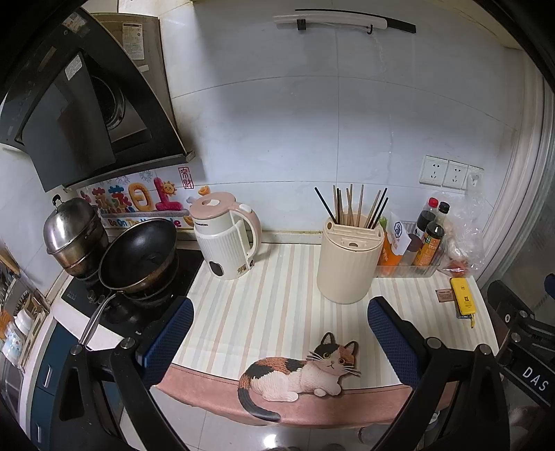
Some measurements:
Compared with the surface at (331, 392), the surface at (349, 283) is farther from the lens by 11.1 cm.
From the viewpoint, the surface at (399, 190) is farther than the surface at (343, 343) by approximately 10.9 cm.
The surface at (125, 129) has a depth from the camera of 42.1 cm.
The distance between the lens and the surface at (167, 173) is 62.2 cm.
